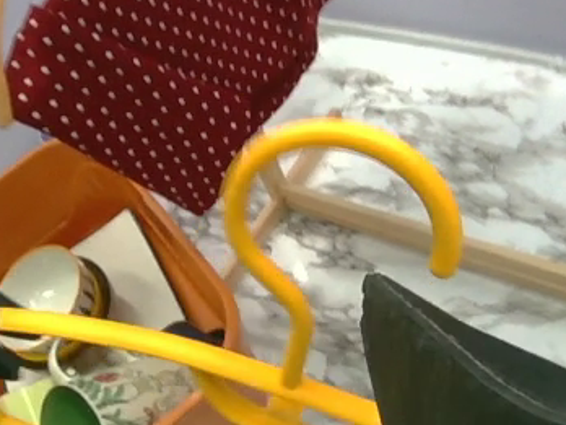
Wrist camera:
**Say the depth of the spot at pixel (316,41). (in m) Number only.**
0.543

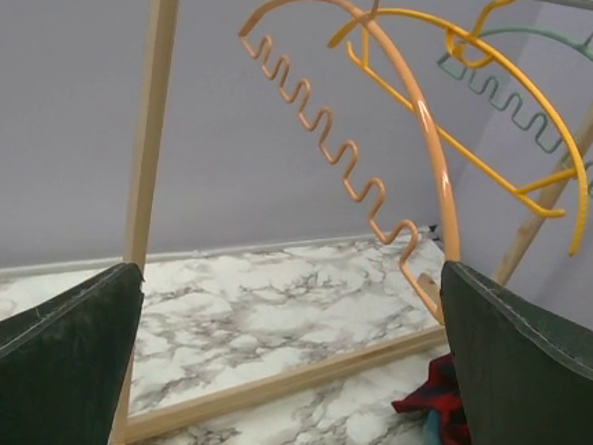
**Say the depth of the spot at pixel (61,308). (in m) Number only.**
0.110

